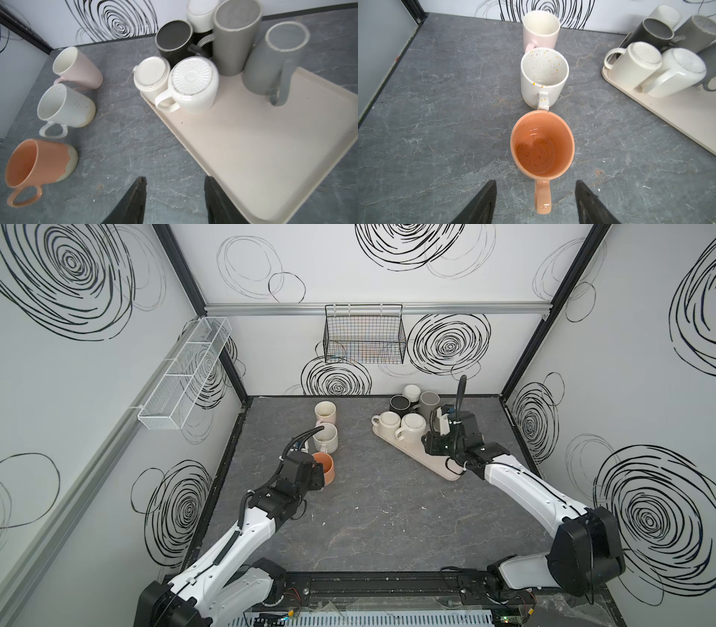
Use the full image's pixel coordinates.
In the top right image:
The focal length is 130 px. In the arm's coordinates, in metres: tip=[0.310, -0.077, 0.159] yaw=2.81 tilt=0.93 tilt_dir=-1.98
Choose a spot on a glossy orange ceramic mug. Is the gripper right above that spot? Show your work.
Glossy orange ceramic mug: pixel (542, 147)
Where the gripper would land: (526, 182)
Offset right in the image ≈ 0.029 m
Offset up in the image ≈ 0.059 m
Image right, in the arm's axes = (cos(yaw), sin(yaw)) = (cos(2.81), sin(2.81)) = (-0.946, 0.326)
Image up, in the arm's axes = (-sin(yaw), cos(yaw)) = (-0.326, -0.946)
Move = offset right · image right + offset up · image up = 0.029 · (-0.946, 0.326) + 0.059 · (-0.326, -0.946) = (-0.047, -0.046) m
New position = tip + move = (0.310, -0.077) + (-0.047, -0.046) = (0.263, -0.123) m
Distance to move = √((-0.047)² + (-0.046)²) = 0.066 m
Lined up (within 0.02 m)? 0.066 ≥ 0.02, so no
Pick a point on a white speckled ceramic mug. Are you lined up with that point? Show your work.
White speckled ceramic mug: pixel (544, 73)
Where the gripper would land: (526, 182)
Offset right in the image ≈ 0.036 m
Offset up in the image ≈ 0.216 m
Image right, in the arm's axes = (cos(yaw), sin(yaw)) = (cos(2.81), sin(2.81)) = (-0.946, 0.326)
Image up, in the arm's axes = (-sin(yaw), cos(yaw)) = (-0.326, -0.946)
Move = offset right · image right + offset up · image up = 0.036 · (-0.946, 0.326) + 0.216 · (-0.326, -0.946) = (-0.104, -0.193) m
New position = tip + move = (0.310, -0.077) + (-0.104, -0.193) = (0.206, -0.270) m
Distance to move = √((-0.104)² + (-0.193)²) = 0.219 m
Lined up (within 0.02 m)? 0.219 ≥ 0.02, so no
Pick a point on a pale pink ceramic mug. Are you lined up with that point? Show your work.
Pale pink ceramic mug: pixel (539, 27)
Where the gripper would land: (526, 182)
Offset right in the image ≈ 0.022 m
Offset up in the image ≈ 0.309 m
Image right, in the arm's axes = (cos(yaw), sin(yaw)) = (cos(2.81), sin(2.81)) = (-0.946, 0.326)
Image up, in the arm's axes = (-sin(yaw), cos(yaw)) = (-0.326, -0.946)
Move = offset right · image right + offset up · image up = 0.022 · (-0.946, 0.326) + 0.309 · (-0.326, -0.946) = (-0.122, -0.285) m
New position = tip + move = (0.310, -0.077) + (-0.122, -0.285) = (0.188, -0.362) m
Distance to move = √((-0.122)² + (-0.285)²) = 0.310 m
Lined up (within 0.02 m)? 0.310 ≥ 0.02, so no
